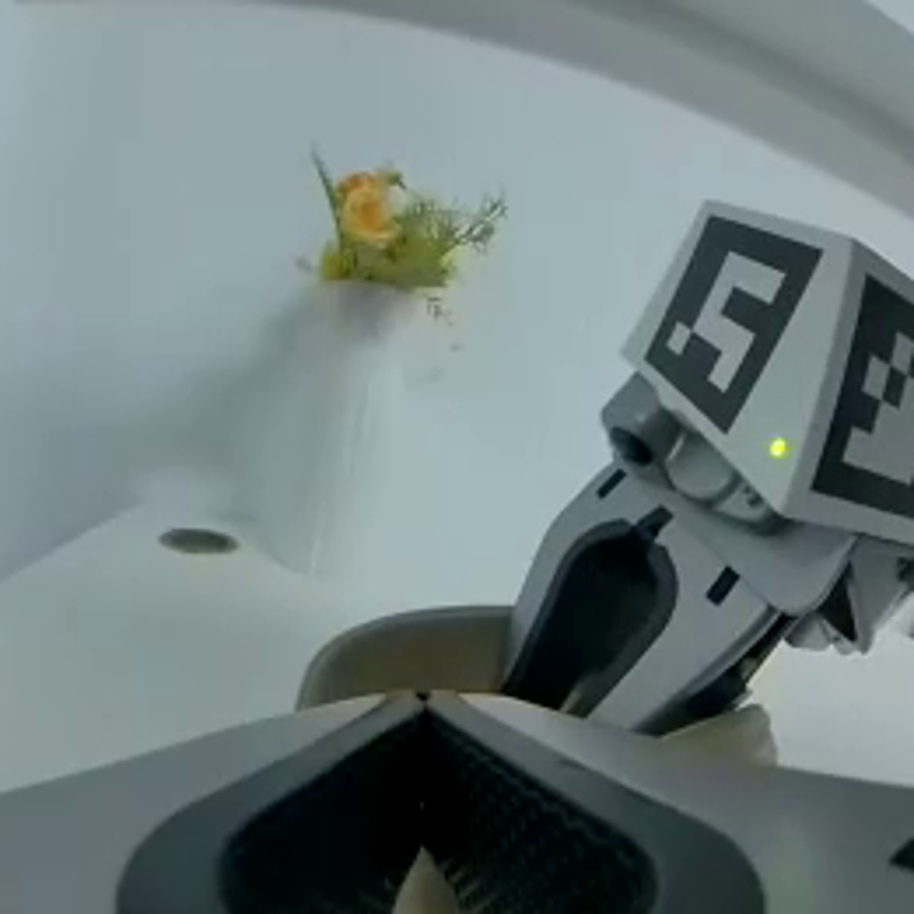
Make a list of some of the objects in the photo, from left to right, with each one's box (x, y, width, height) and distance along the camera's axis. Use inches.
white vase: [249, 280, 175, 298], 16.2 in
yellow flower bouquet: [308, 154, 200, 161], 14.6 in

